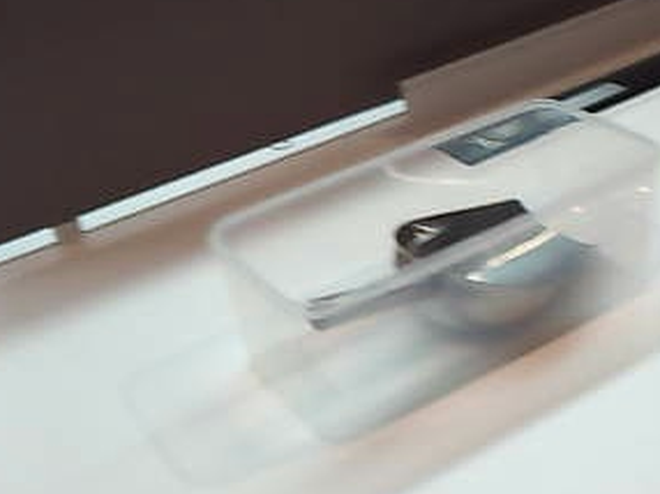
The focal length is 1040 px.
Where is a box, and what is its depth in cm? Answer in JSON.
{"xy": [430, 262], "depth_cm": 59.5}
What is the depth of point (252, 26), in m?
0.860
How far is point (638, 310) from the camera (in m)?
0.706
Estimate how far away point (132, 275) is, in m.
0.805
